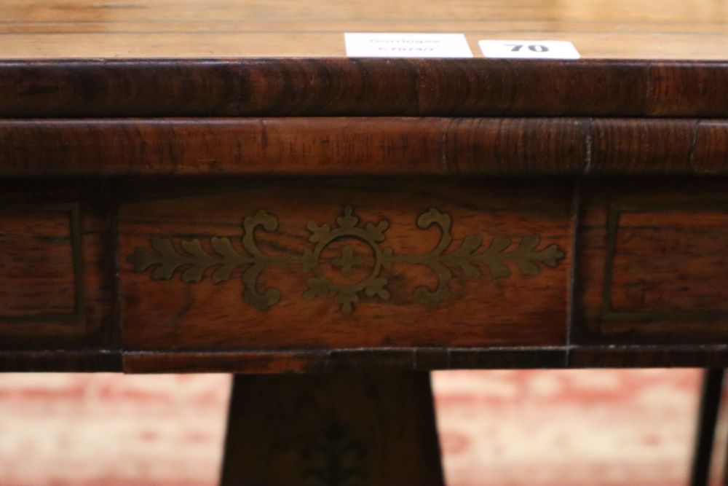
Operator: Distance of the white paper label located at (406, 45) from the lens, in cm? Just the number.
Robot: 61.0
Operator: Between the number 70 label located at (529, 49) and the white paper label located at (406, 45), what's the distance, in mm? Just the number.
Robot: 58
